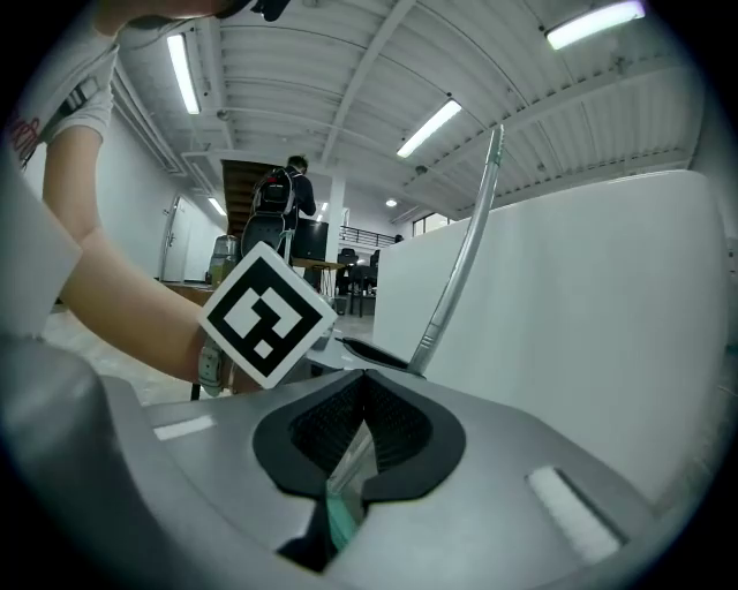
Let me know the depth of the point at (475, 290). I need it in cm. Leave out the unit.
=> 27
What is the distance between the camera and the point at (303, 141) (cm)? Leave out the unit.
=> 220
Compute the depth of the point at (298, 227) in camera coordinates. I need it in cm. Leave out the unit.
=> 175
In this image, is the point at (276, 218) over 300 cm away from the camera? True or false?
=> False.
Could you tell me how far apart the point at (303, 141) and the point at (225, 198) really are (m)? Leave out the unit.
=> 2.11
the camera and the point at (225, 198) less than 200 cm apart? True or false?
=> False.
